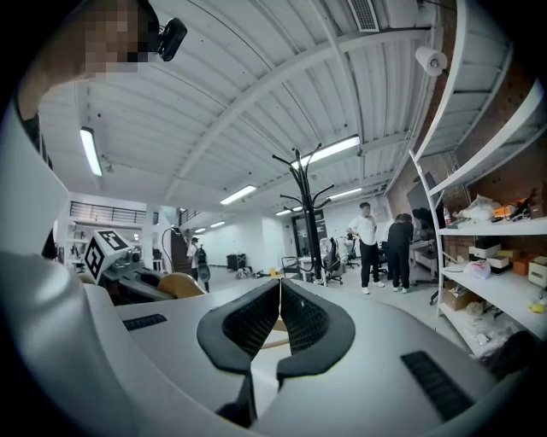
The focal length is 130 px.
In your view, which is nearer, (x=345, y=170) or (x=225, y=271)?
(x=345, y=170)

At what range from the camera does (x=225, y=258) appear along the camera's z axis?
517.6 centimetres

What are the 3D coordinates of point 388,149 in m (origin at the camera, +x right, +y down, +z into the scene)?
(2.580, -1.579, 2.290)

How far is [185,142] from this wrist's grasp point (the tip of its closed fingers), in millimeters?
2510

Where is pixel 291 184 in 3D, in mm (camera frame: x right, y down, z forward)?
(383, -955, 3797)

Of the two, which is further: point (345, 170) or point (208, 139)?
point (345, 170)

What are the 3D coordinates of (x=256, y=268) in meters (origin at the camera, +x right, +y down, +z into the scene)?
(-0.872, 2.037, 4.783)

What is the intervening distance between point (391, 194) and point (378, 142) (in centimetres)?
284.7

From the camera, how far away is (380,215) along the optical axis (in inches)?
173.32

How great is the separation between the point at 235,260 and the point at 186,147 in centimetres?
440.4

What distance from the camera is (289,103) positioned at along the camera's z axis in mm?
1358

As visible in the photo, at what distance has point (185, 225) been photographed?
5238 millimetres

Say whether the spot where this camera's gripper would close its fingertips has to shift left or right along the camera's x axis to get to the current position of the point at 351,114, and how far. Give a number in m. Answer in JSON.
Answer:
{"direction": "right", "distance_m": 1.113}

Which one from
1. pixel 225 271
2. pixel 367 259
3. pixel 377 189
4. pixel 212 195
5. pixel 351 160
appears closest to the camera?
pixel 367 259

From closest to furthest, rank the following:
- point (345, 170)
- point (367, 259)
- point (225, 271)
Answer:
point (367, 259) < point (345, 170) < point (225, 271)

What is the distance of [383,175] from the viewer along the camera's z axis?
3.41 m

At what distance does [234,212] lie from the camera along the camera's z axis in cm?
470.2

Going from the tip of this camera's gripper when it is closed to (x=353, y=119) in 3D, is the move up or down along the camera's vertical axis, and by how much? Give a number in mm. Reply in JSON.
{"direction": "up", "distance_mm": 1590}

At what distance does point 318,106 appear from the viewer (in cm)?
139.8

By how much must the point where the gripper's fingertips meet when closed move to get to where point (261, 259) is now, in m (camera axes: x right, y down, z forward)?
(-0.646, 1.603, 4.615)

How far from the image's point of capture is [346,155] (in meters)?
2.34

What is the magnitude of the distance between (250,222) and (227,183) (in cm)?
217.6

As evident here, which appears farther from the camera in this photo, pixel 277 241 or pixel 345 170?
pixel 277 241

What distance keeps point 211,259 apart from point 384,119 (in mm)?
7339

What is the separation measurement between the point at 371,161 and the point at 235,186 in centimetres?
373.3

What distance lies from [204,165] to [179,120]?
1.11 meters

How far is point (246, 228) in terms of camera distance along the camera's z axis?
16.618 feet
